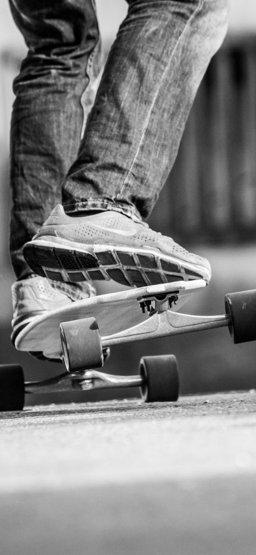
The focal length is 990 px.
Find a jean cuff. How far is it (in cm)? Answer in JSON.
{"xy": [104, 207], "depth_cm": 140.3}
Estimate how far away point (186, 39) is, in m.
1.423
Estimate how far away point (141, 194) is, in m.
1.437
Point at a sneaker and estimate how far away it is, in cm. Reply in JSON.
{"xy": [110, 251], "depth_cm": 135.6}
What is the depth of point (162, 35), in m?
1.418
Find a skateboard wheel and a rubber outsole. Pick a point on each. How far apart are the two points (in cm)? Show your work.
Skateboard wheel: at (81, 345), depth ≈ 135.9 cm
Rubber outsole: at (105, 266), depth ≈ 136.6 cm
Offset in the image plane ≈ 11.3 cm
Depth offset = 136.6 − 135.9 = 0.7 cm
Distance = √(offset in the image plane² + depth offset²) = √(11.3² + 0.7²) = 11.3 cm
